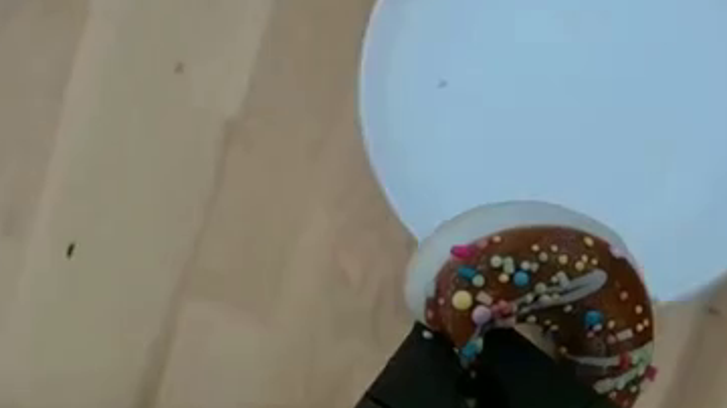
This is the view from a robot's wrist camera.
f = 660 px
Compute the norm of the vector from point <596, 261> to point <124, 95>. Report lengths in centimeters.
28.9
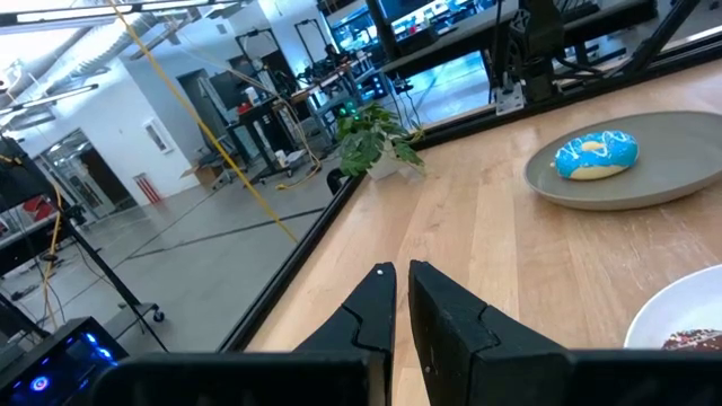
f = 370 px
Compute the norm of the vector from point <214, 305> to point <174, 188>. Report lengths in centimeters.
355.4
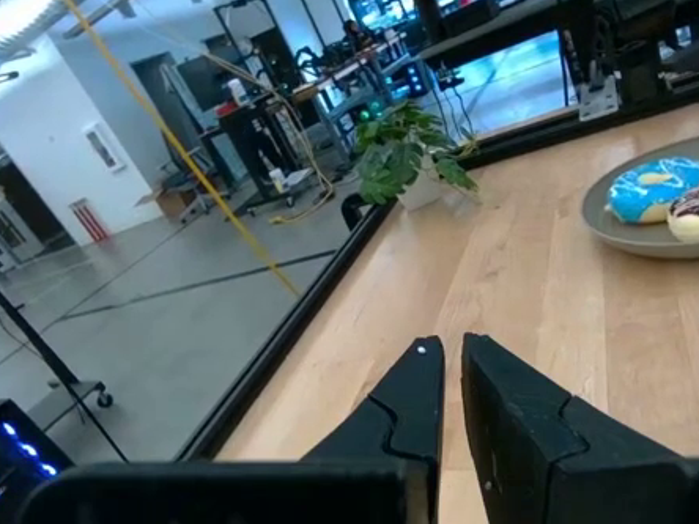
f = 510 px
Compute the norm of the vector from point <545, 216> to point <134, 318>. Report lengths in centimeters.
365.8
